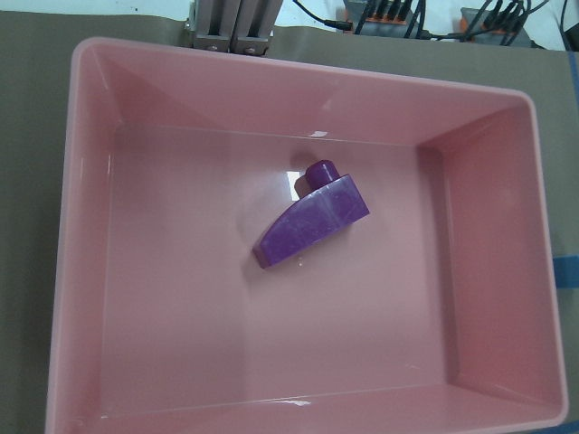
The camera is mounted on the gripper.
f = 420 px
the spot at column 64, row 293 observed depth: 21.5 centimetres
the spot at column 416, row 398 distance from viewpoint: 34.3 centimetres
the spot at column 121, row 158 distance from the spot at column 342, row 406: 25.9 centimetres
